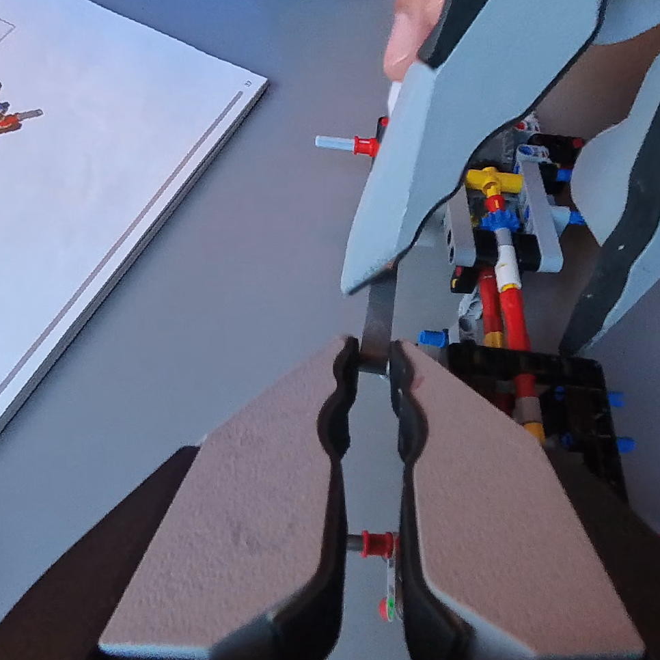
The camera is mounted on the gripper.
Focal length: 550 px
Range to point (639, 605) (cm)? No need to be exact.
~6 centimeters
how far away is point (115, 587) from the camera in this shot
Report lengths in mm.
~70 millimeters
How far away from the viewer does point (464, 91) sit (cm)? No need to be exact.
~14 centimeters
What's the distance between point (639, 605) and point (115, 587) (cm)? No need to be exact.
~7 centimeters
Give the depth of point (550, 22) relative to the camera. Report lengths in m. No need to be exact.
~0.13 meters
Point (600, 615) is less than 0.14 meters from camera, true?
yep
